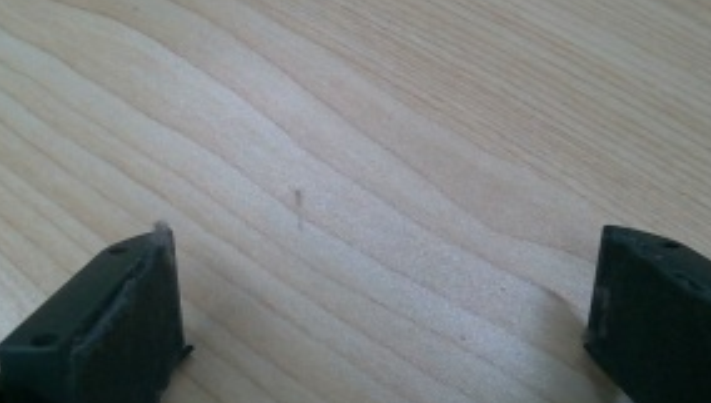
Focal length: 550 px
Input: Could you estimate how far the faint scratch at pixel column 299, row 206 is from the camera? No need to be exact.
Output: 12 centimeters
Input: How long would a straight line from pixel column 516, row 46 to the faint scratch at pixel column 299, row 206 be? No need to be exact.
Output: 8 centimeters
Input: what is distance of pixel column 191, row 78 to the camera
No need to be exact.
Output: 14 centimeters
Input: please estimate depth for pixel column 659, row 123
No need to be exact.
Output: 14 centimeters
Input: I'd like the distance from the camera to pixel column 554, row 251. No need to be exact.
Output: 12 centimeters
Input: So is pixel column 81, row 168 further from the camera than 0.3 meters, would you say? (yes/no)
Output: no
